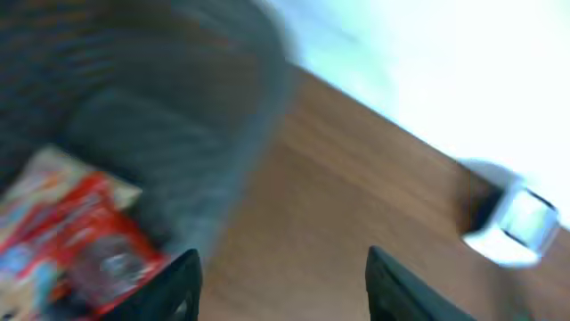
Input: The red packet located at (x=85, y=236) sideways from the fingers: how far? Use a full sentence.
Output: The TCP must translate sideways to align with the red packet located at (x=85, y=236), by 242 millimeters to the left.
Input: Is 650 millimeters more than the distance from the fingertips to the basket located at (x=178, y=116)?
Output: yes
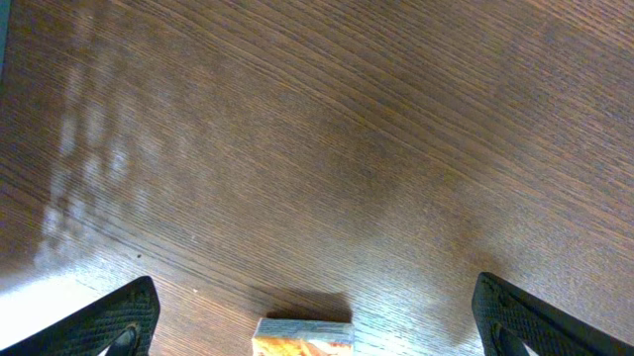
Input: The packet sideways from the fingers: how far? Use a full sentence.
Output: The TCP must translate sideways to align with the packet, by 11 millimeters to the left.
